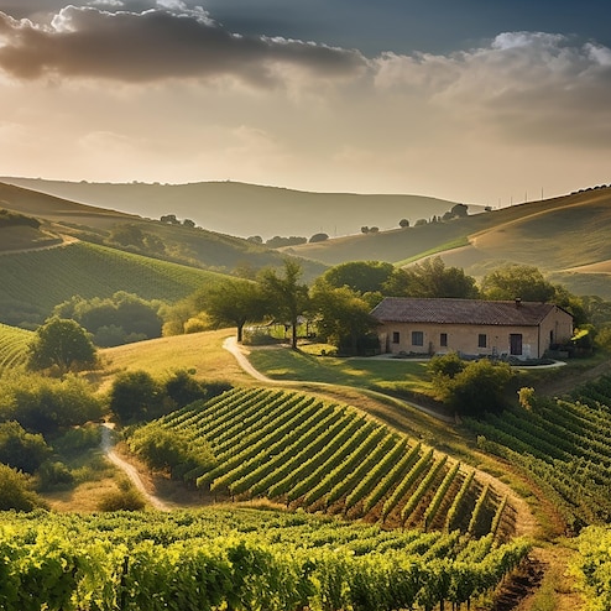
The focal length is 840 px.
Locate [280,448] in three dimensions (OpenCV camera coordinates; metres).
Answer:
(-1.62, 9.17, 53.58)

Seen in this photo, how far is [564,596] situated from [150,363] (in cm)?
5353

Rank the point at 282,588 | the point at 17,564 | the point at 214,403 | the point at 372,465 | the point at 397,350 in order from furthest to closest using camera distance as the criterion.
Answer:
the point at 397,350 > the point at 214,403 > the point at 372,465 > the point at 282,588 > the point at 17,564

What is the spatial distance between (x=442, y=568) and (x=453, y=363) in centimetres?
3767

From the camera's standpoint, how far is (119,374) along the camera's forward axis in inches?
2781

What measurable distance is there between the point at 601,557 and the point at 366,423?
108 ft

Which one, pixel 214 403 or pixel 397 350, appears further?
pixel 397 350

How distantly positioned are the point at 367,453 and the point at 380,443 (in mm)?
1190

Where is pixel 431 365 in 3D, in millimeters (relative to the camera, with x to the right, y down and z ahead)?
(9524, 4569, 63628)

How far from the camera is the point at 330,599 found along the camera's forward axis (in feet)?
66.8

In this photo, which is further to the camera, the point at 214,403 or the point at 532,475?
the point at 214,403

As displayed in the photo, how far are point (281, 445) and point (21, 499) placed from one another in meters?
16.2

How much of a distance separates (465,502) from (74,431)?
103 ft

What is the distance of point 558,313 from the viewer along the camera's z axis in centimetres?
7764

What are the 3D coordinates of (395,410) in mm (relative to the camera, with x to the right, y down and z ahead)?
(6223, 7267, 58096)

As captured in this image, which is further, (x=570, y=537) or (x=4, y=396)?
(x=4, y=396)

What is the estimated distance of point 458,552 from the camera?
3549 centimetres

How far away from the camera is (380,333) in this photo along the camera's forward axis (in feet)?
251

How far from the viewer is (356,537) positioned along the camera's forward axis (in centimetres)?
3469

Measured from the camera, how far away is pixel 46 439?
6410 centimetres

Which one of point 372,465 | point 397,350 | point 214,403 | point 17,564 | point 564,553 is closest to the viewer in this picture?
point 17,564

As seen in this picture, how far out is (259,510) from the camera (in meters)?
45.1

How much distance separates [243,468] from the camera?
50.3 m
